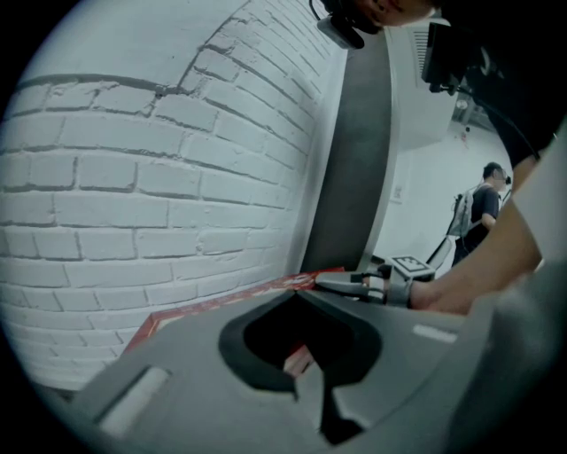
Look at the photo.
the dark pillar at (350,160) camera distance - 15 inches.
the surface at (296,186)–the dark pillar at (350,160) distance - 8 inches.
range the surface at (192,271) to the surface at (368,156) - 23 inches.
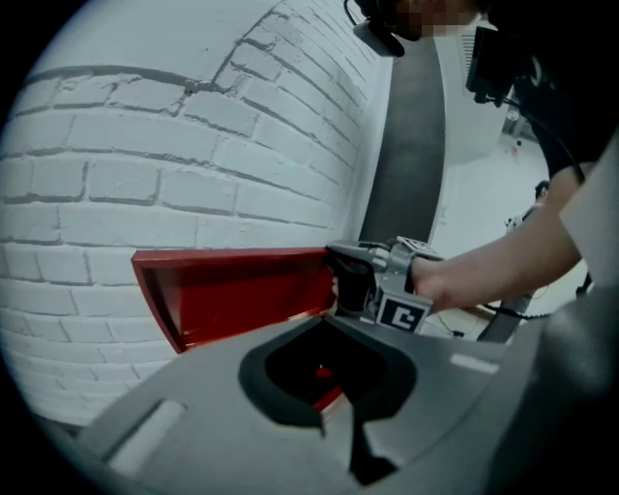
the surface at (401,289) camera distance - 5 inches.
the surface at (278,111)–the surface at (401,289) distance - 13 inches.
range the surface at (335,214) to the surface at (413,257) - 10 inches.
